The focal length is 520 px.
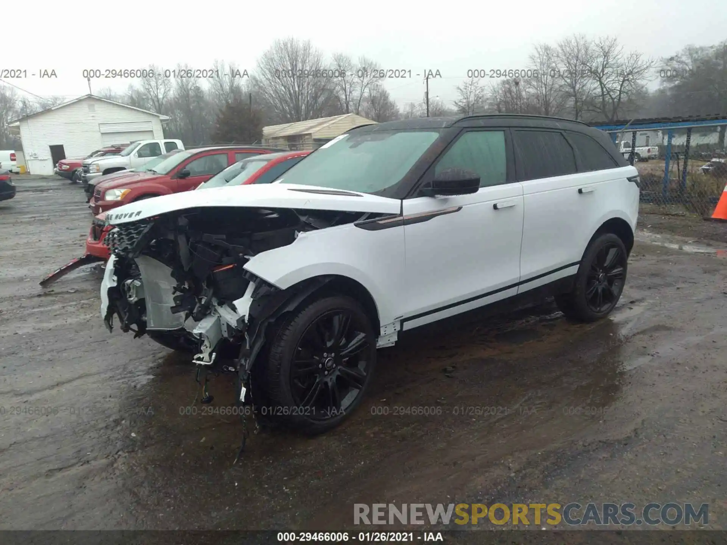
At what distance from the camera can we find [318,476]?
114 inches

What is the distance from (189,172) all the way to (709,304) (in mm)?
8655

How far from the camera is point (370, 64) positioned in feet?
197

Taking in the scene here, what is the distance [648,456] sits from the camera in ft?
9.78

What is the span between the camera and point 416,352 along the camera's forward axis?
4.52 m

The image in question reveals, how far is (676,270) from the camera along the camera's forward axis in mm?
6891

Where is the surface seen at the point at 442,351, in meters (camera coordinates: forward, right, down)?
(4.52, 0.68, 0.68)

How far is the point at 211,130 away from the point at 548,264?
60.9 metres

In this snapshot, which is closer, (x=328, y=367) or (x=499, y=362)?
(x=328, y=367)

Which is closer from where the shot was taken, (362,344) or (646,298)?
(362,344)

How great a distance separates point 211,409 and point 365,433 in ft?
3.67

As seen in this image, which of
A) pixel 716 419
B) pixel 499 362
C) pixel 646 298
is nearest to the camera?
pixel 716 419

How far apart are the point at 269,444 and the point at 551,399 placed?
76.7 inches

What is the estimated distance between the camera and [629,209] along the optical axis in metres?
5.12

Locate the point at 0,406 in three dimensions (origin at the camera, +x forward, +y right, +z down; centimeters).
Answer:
(373, -258, 95)

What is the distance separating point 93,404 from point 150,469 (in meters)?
1.06

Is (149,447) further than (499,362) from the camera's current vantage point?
No

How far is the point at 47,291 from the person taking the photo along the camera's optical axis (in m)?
6.55

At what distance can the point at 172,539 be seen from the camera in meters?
2.47

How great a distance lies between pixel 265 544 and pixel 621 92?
128 ft

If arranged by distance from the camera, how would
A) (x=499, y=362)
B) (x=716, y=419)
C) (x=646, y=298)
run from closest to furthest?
(x=716, y=419) < (x=499, y=362) < (x=646, y=298)

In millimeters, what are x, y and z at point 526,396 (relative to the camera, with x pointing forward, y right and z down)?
(3719, 1154, 883)

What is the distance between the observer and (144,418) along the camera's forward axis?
3.56 metres
